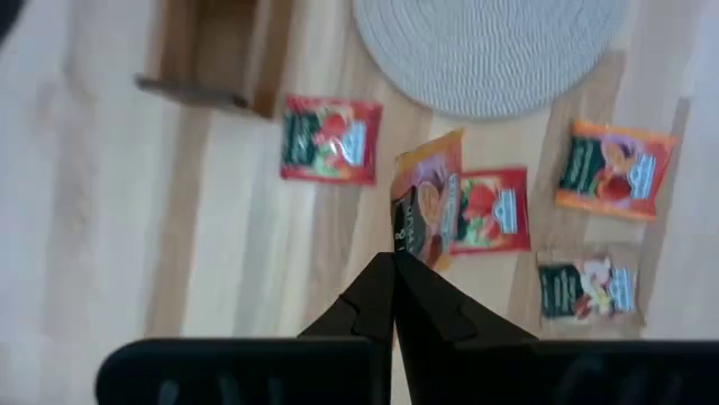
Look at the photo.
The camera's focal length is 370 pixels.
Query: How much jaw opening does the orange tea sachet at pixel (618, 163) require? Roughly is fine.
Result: 7 centimeters
